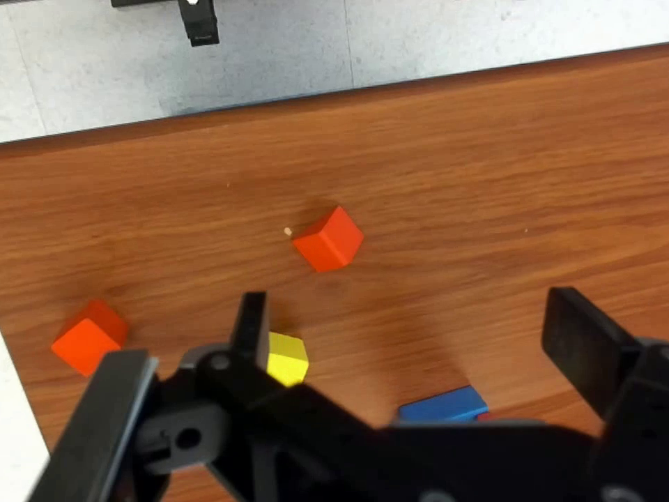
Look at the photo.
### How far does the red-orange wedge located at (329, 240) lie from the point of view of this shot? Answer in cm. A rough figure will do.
31cm.

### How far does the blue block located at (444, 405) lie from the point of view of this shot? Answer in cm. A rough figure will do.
38cm.

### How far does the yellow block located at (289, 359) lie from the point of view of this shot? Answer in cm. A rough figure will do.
32cm.

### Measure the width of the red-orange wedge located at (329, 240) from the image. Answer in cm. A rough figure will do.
4cm.

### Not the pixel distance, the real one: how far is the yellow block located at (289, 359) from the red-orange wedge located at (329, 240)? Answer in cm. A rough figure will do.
8cm.

